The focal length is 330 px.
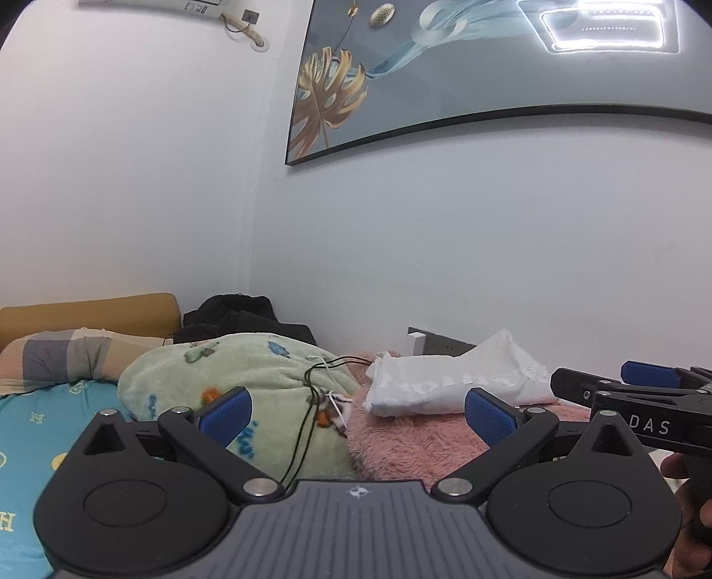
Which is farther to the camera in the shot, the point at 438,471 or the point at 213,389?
the point at 213,389

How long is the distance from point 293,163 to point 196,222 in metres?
0.510

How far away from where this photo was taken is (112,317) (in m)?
1.018

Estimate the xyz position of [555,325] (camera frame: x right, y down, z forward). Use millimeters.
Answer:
(382, 36, 567)

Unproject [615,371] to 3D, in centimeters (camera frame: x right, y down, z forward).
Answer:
(47.3, 11.9, 46.9)

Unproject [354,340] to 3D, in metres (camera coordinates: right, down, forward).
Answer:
(-0.016, 0.100, 1.001)

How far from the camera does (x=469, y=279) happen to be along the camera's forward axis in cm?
70.9

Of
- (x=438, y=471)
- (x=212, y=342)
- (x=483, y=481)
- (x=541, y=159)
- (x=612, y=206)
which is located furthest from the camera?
(x=212, y=342)

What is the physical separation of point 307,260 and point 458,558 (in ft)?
3.805

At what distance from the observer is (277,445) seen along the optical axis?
500 mm

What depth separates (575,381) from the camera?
17.7cm

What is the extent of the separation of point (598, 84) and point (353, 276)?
2.762 feet

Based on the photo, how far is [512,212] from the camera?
0.619 m

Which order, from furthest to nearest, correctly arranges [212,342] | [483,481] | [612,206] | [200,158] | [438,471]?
[200,158], [212,342], [612,206], [438,471], [483,481]

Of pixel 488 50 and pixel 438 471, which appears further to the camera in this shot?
pixel 488 50

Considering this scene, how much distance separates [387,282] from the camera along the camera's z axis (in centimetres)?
89.1

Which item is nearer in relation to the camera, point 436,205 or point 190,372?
point 190,372

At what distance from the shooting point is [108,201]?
1.007 m

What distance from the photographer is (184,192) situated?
4.022ft

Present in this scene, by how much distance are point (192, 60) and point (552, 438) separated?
5.731 feet

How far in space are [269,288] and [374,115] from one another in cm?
83.8

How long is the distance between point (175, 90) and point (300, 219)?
2.896 feet

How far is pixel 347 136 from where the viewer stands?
939mm
